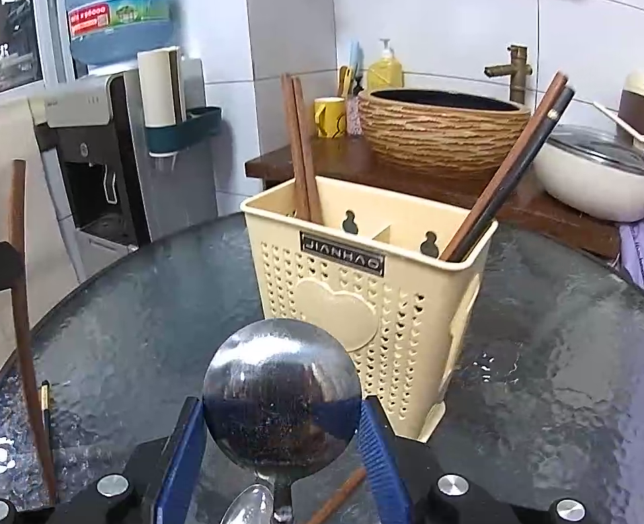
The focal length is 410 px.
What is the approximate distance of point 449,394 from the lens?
1.028ft

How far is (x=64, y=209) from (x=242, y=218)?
0.708 metres

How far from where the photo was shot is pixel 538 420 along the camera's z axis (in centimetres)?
28.1

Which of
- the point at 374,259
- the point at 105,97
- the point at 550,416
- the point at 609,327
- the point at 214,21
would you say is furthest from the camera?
the point at 214,21

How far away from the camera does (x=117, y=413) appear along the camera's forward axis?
29.3 cm

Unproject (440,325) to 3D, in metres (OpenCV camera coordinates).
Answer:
(0.060, 0.031, 0.201)

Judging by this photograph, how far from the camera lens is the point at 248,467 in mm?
112

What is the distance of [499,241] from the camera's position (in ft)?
1.819

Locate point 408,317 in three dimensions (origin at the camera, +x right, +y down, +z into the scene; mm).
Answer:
(45, 28, 209)

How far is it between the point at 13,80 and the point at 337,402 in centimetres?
121.8

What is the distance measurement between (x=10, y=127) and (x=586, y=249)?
4.274ft

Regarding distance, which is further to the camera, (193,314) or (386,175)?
(386,175)

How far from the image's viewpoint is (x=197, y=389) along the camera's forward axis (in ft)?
1.055

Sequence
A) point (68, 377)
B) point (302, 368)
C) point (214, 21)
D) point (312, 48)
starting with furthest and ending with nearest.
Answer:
point (312, 48)
point (214, 21)
point (68, 377)
point (302, 368)

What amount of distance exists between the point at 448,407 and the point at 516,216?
0.471 meters

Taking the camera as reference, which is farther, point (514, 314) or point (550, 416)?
point (514, 314)

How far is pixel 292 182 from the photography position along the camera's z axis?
0.288m

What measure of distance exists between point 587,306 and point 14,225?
1.718ft

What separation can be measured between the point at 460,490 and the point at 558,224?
0.678 metres

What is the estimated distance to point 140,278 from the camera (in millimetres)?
482

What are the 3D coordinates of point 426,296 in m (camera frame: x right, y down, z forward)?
(0.051, 0.016, 0.197)

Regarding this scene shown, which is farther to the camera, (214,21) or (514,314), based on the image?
(214,21)

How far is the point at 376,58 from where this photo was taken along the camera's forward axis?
3.634 feet
